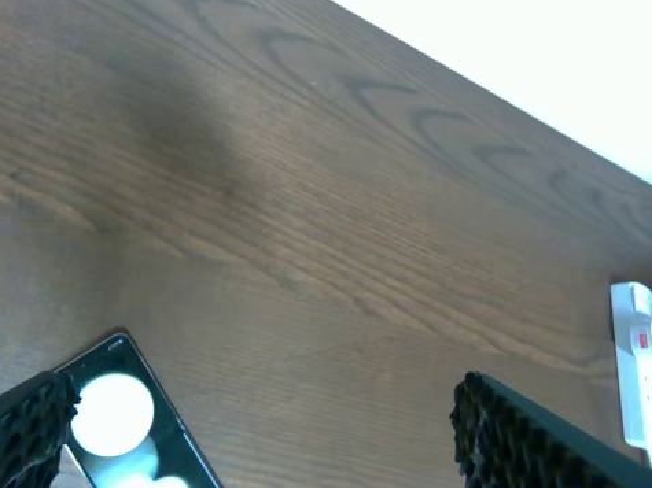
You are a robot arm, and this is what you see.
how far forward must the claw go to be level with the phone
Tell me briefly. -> The along-axis distance from the fingertips to the phone works out to 14.9cm.
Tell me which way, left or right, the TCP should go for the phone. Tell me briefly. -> From the hand's current position, the phone is to the left.
